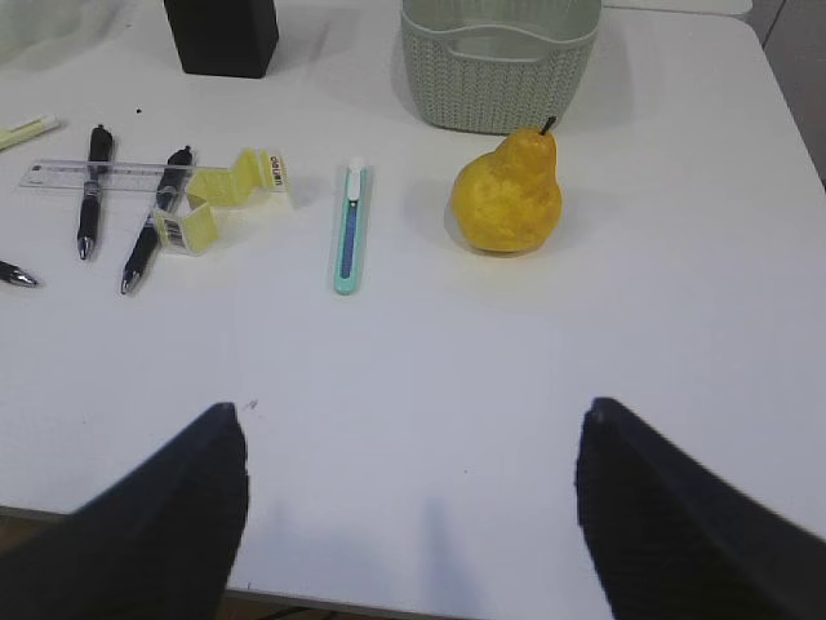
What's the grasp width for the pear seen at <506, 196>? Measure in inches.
2.8 inches
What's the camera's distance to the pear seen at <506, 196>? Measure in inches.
15.9 inches
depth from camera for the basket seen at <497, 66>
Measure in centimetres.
46.4 centimetres
